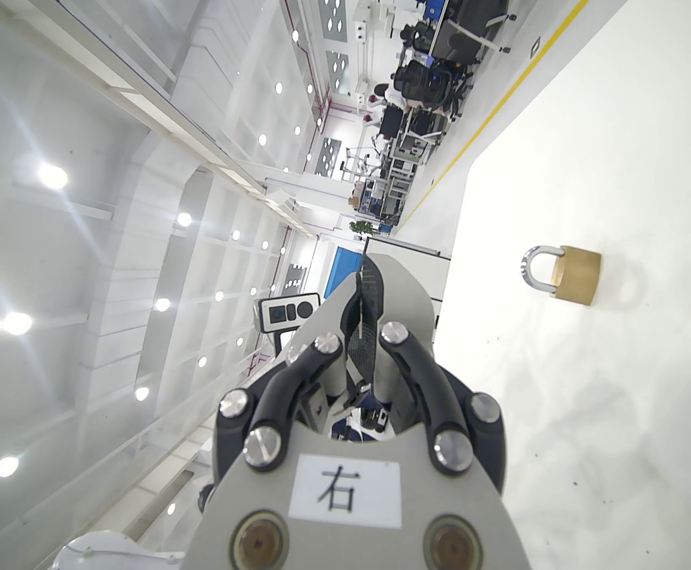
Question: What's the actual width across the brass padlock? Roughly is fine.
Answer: 4 cm

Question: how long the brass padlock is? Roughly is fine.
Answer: 6 cm

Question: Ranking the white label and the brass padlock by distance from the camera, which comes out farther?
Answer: the brass padlock

